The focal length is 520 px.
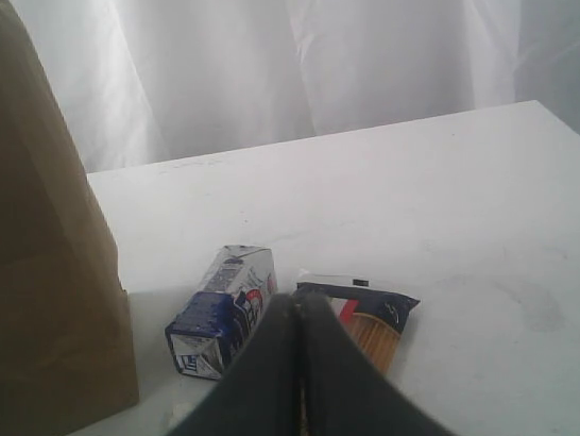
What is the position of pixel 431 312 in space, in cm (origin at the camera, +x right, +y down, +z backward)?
(10.4, 6.9, -38.8)

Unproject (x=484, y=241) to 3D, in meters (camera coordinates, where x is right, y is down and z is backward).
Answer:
(0.165, 0.020, -0.447)

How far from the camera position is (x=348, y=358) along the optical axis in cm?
8.8

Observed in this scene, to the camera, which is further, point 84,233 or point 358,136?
point 358,136

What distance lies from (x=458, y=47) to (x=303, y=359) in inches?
28.18

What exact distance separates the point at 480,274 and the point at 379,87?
42.1cm

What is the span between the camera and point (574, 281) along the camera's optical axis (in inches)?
15.20

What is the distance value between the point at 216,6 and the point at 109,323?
0.523 metres

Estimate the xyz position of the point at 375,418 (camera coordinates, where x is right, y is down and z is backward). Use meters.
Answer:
(0.011, 0.026, -0.071)

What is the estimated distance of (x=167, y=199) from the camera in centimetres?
65.8

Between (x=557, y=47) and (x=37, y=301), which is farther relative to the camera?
(x=557, y=47)

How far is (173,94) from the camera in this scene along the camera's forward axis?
787 millimetres

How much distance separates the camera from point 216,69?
764mm

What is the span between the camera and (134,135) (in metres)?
0.835

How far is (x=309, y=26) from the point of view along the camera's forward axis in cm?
72.5

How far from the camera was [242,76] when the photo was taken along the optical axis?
2.518 feet

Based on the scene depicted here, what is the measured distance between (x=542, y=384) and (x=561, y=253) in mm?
135

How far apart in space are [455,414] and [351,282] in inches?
4.93

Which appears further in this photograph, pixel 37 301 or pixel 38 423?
pixel 38 423

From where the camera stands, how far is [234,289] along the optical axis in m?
0.376

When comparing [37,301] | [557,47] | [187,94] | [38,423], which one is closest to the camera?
[37,301]

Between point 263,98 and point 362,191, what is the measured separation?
0.290 metres

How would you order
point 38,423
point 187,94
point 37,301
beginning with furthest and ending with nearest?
point 187,94
point 38,423
point 37,301
